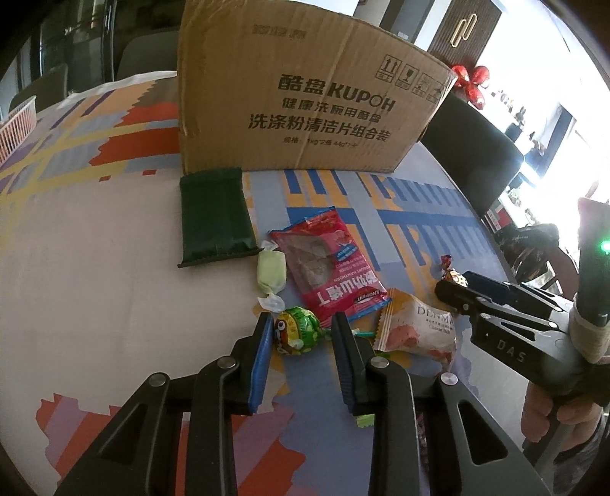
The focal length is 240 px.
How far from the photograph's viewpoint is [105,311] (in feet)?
0.341

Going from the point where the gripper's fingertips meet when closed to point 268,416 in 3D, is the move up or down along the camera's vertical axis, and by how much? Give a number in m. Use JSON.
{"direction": "down", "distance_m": 0.048}

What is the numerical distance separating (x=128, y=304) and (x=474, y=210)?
41.7cm

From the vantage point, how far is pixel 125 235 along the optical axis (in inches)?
5.24

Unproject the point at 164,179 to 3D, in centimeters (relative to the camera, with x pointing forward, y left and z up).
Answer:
(16.8, 11.9, 6.9)

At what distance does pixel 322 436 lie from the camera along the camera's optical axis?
102 millimetres

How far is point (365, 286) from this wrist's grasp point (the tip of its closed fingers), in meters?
0.044

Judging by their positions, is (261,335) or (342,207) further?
(342,207)

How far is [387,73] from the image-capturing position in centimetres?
13.0

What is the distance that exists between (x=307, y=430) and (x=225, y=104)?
0.678 ft

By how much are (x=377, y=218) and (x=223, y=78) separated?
171mm

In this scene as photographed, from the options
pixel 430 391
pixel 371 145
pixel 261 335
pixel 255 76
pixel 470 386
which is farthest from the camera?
pixel 371 145

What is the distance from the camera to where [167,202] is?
6.17 inches

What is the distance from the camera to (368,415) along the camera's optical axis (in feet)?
0.336

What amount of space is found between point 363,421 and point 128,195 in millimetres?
231

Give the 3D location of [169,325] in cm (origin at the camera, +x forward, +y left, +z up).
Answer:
(11.4, 7.5, -3.7)

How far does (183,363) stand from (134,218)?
0.113 metres

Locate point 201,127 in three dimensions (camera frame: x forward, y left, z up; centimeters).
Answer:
(13.6, 7.1, 9.4)

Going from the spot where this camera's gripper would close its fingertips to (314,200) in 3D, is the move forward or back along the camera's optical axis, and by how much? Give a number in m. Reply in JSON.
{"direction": "forward", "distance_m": 0.064}

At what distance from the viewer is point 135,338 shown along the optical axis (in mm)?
104

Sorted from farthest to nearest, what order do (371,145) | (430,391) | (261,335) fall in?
1. (371,145)
2. (261,335)
3. (430,391)

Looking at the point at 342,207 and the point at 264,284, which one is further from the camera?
the point at 342,207

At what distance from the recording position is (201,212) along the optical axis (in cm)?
14.9

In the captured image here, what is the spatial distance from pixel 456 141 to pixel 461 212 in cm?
46.5

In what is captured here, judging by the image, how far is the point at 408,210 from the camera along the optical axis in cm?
22.7

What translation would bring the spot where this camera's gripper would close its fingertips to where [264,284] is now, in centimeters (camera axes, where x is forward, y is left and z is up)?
(0.5, 2.2, 2.0)

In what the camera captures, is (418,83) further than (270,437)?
Yes
